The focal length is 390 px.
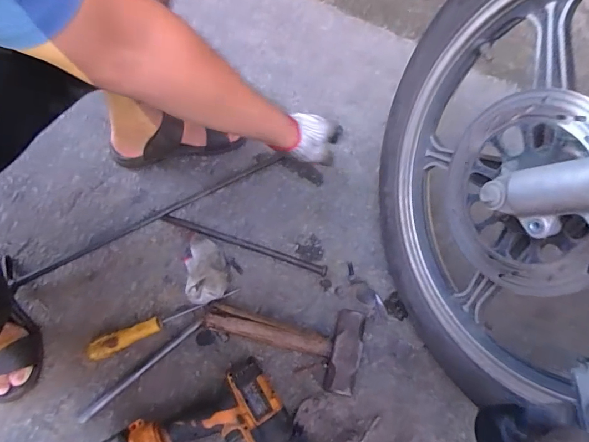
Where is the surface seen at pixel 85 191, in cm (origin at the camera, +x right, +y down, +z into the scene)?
(-40.1, -5.8, 74.7)

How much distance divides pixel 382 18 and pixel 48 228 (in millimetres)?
874

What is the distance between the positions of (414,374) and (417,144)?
36.6cm

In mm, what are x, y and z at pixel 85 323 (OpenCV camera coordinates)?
(-346, 169, 652)

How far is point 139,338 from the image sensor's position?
0.626 metres

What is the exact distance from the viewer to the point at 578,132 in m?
0.357

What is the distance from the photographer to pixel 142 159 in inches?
30.17

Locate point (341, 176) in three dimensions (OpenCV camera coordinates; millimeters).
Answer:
(95, -88, 769)

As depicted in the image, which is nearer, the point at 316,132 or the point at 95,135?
the point at 316,132

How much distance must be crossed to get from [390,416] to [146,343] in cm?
40.3

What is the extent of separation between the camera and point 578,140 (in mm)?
359

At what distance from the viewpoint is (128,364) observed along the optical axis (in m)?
0.625

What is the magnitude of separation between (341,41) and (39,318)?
83.7 centimetres

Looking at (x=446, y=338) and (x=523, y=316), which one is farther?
(x=523, y=316)

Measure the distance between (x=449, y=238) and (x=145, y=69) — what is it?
59.8cm

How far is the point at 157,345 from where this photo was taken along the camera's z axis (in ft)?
2.089

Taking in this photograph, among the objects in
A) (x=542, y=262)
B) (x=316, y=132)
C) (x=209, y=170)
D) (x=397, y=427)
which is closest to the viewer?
(x=542, y=262)

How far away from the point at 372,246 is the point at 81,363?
1.704 ft

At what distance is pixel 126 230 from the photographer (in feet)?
2.321

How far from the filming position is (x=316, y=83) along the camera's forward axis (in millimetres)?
856

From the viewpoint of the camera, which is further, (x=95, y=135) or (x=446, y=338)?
(x=95, y=135)

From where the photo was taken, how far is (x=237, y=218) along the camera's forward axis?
73.1 centimetres

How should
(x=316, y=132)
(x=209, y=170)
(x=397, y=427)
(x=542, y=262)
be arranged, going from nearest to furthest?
(x=542, y=262) < (x=316, y=132) < (x=397, y=427) < (x=209, y=170)
